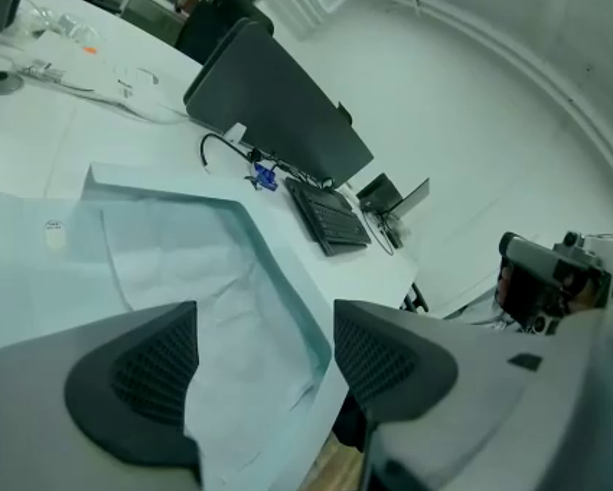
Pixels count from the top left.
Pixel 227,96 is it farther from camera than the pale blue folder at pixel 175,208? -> yes
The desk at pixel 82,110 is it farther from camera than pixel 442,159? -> no
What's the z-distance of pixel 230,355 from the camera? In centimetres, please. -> about 21.8 centimetres
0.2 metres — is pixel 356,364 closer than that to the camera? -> yes
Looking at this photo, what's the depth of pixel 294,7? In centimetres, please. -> about 213.5 centimetres
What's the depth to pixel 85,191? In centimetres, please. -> about 14.3 centimetres
